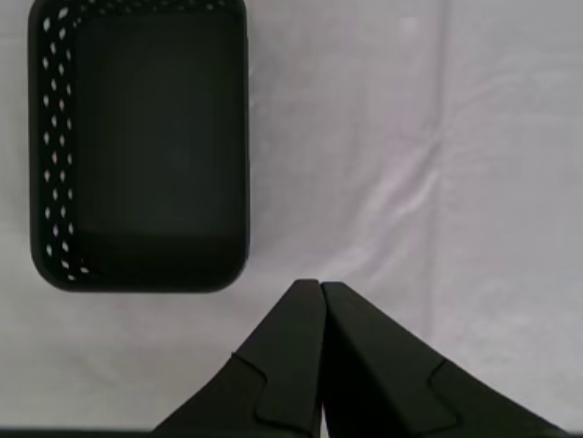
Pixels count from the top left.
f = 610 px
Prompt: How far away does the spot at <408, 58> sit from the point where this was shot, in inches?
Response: Close to 16.1 in.

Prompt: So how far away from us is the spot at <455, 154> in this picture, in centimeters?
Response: Estimated at 41.1 cm.

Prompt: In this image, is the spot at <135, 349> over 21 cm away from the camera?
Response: yes

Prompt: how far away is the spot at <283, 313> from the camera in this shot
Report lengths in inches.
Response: The depth is 3.6 in.

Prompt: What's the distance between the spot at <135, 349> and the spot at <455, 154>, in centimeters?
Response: approx 26.2 cm

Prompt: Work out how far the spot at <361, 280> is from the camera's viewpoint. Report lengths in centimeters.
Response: Close to 42.1 cm.

